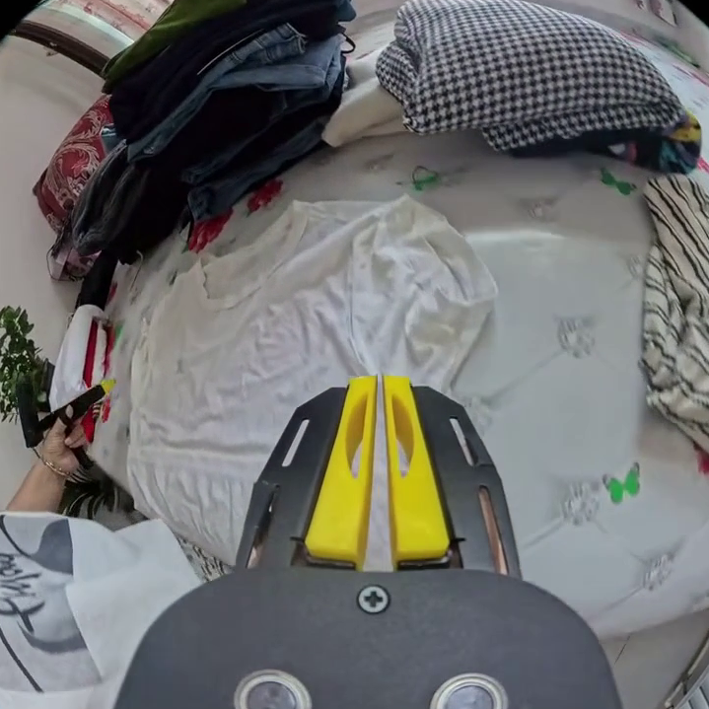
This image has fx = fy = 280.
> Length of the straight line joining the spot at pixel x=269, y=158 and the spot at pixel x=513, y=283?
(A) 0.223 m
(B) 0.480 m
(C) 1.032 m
B
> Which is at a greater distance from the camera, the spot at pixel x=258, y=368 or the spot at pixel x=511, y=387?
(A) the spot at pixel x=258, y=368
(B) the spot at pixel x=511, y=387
A
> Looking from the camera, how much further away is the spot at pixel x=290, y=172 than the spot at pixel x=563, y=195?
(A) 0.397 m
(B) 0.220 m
B
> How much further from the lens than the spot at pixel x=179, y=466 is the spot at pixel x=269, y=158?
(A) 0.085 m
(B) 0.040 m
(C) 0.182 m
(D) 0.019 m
A
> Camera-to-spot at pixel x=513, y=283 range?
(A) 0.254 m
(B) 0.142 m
A
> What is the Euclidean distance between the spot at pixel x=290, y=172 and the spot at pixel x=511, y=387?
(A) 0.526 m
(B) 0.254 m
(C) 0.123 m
A
